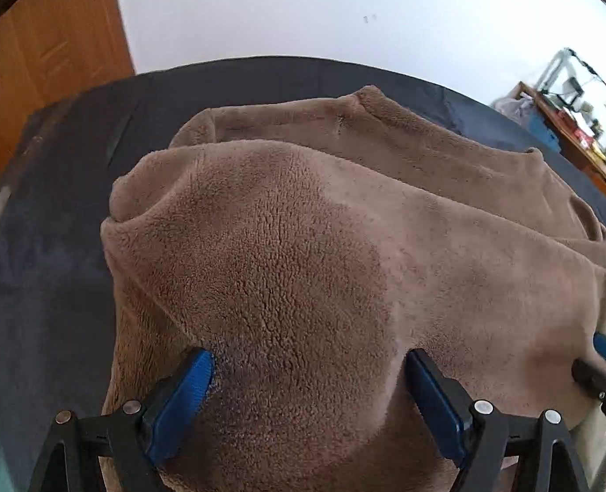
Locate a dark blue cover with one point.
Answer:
(39, 249)

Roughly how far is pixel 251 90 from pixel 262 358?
26.2 cm

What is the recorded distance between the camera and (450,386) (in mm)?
76

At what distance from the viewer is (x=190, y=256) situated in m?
0.10

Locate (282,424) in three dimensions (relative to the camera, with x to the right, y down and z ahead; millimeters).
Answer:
(-8, 66, 84)

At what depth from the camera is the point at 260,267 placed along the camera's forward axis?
10.0 centimetres

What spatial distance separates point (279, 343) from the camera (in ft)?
0.30

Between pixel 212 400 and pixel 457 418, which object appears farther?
pixel 212 400

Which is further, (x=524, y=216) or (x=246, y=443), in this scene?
(x=524, y=216)

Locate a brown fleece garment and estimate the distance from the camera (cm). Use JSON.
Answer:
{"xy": [303, 249], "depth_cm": 10.3}

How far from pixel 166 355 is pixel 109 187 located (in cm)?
17.0

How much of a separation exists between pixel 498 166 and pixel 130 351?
300 mm

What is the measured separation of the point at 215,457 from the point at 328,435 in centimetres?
4.5

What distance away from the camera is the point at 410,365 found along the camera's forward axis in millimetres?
97

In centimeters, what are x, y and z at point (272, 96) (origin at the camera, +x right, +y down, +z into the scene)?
(-3.0, -15.2, 24.2)

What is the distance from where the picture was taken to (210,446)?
77 millimetres

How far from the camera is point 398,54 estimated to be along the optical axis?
1030 millimetres

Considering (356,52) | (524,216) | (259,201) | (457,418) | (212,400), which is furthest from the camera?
(356,52)

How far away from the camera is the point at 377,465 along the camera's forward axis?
7.7 cm
